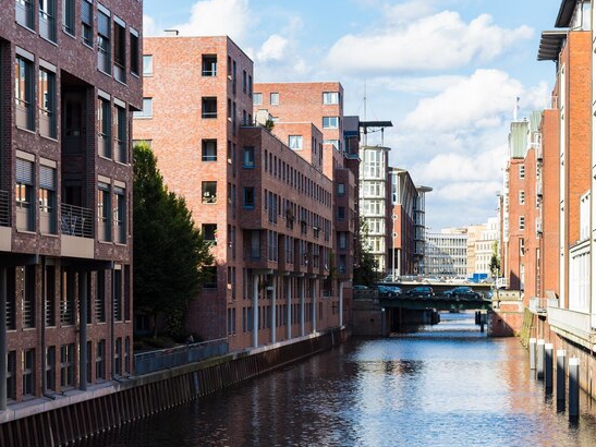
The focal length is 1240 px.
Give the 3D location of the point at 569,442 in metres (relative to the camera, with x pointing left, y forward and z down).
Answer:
(-10.55, 48.26, 8.50)

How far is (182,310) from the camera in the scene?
78.3 m

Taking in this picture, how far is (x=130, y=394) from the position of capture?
53220 mm

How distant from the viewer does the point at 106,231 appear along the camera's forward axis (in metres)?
52.2

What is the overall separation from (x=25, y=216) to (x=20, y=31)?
6.27m

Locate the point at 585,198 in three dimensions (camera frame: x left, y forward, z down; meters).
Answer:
(-15.41, 66.46, -1.31)

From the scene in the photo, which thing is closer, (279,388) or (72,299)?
(72,299)

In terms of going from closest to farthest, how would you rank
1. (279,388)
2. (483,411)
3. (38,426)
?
(38,426), (483,411), (279,388)

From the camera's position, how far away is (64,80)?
162ft

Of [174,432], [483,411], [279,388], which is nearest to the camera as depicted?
[174,432]

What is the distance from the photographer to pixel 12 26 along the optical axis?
40880 millimetres

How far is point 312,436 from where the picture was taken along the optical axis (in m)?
50.8

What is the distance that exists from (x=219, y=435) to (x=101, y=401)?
4.93 meters

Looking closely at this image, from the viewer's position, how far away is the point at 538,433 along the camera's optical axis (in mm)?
51755

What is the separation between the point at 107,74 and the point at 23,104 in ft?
33.0

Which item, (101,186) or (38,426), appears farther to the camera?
(101,186)

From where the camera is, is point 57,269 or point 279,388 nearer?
point 57,269

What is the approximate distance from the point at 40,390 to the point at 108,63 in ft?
50.1

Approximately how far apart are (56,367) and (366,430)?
47.6 ft

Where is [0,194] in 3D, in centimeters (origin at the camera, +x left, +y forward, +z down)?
(969, 4022, -94)

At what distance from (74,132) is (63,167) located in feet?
5.25

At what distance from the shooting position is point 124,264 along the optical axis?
56.6 m

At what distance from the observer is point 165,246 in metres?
70.9
